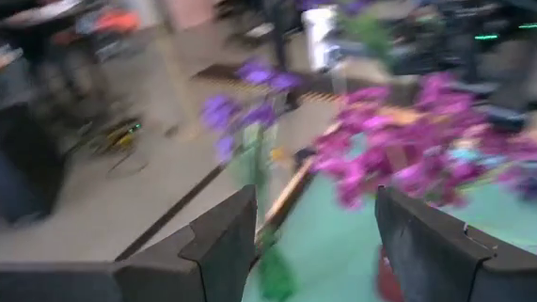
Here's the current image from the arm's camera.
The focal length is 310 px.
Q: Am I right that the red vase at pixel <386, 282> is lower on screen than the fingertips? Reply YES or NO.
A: YES
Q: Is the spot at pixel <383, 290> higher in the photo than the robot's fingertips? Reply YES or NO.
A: NO
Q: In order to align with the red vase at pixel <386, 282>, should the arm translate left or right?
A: right
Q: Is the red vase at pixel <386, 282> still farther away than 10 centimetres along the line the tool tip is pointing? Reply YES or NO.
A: YES
